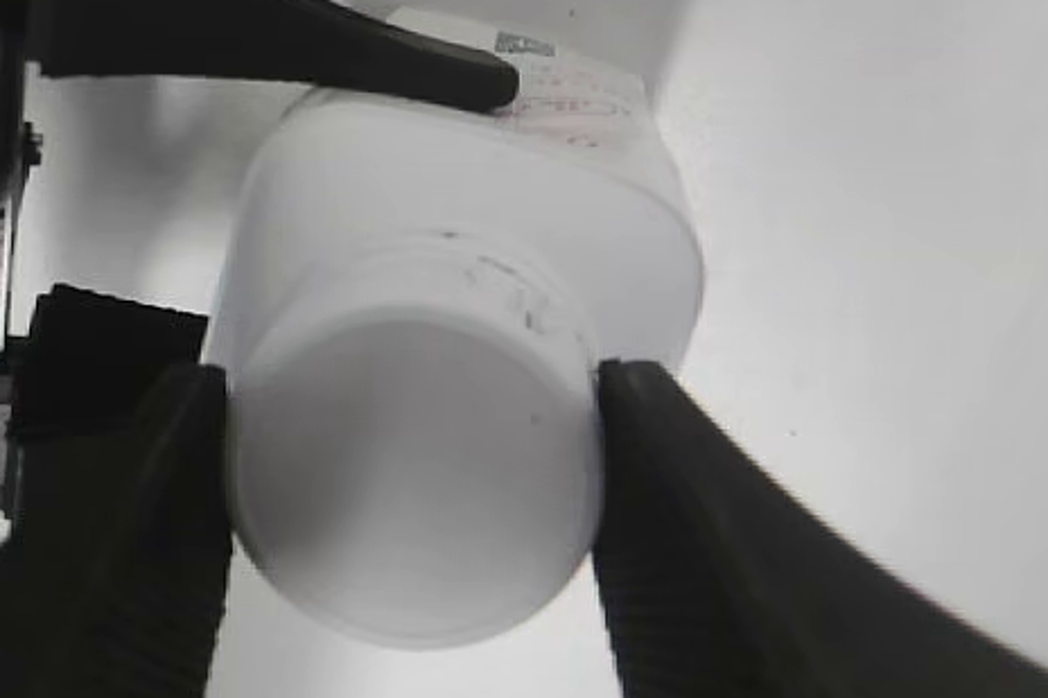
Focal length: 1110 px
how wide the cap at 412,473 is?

roughly 3.4 centimeters

